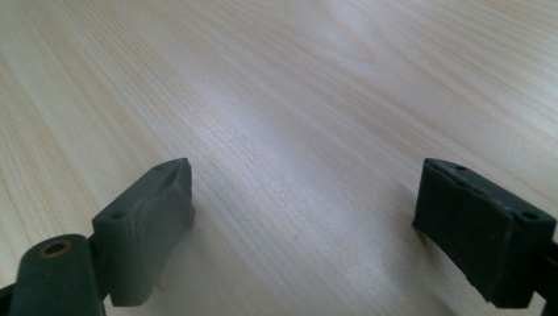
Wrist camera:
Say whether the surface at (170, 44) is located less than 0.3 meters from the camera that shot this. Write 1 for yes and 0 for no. 1
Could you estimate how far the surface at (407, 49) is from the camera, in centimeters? approximately 14.5 centimeters
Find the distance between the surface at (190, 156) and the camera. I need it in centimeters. approximately 11.6 centimeters
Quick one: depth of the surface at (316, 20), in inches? approximately 6.1 inches
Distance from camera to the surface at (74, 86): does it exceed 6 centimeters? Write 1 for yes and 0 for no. 1
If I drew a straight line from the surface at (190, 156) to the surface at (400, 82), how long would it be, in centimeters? approximately 10.1 centimeters
